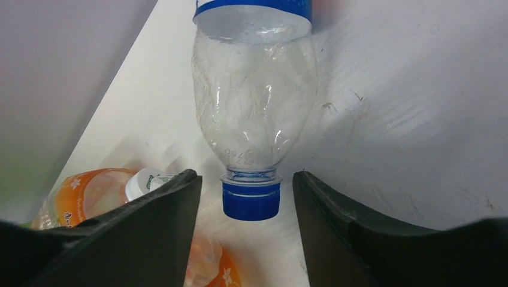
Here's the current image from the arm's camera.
1. Does the blue cap @ x=251, y=200 measure under 30 mm across? (yes/no)
Yes
2. Measured from the camera's view, what's the offset of the blue cap @ x=251, y=200 from the bottle @ x=254, y=70 in left/right, up/down and forward/back? I need it in millimetres.
Left by 2 mm, down by 63 mm and back by 2 mm
